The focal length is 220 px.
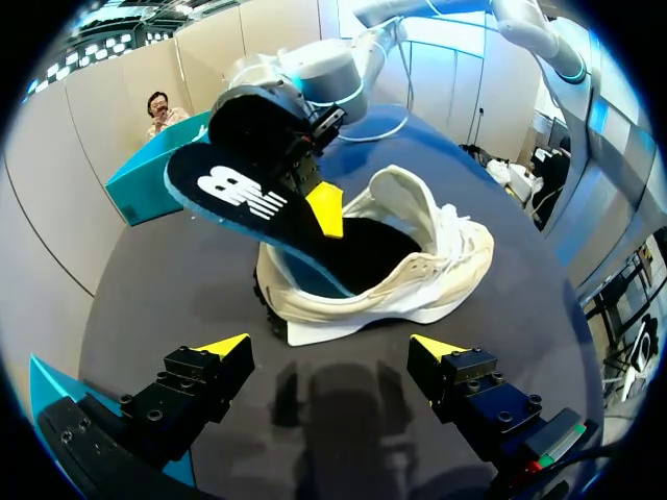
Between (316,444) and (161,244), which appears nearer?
(316,444)

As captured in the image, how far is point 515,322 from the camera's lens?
21.1cm

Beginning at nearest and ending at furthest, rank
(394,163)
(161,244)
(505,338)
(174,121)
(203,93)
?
1. (505,338)
2. (161,244)
3. (394,163)
4. (174,121)
5. (203,93)

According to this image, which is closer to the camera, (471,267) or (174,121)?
(471,267)

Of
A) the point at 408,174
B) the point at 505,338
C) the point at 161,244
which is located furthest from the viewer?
the point at 161,244

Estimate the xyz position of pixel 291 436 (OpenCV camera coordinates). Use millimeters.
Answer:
(-39, 179, 160)

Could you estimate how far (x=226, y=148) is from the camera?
0.167 m

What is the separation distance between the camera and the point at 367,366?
20.6cm

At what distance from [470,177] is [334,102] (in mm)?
369

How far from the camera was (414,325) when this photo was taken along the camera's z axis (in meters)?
0.229

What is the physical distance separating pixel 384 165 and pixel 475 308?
0.351 meters

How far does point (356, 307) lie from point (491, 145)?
2.811 metres

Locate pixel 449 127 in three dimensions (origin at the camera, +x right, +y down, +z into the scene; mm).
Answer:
(1259, -1361, 1811)

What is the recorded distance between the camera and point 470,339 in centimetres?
20.9

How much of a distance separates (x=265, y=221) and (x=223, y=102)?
12.2 centimetres

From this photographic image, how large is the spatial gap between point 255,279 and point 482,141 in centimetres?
274.4

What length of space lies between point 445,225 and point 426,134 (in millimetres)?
555

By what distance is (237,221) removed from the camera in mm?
96

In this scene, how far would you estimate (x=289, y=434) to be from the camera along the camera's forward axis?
0.161 meters

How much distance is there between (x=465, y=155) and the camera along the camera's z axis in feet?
1.630

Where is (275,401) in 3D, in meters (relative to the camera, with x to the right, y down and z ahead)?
(-0.057, 0.149, 0.184)

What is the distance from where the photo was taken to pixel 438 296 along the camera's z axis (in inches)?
7.82

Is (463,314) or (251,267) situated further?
(251,267)
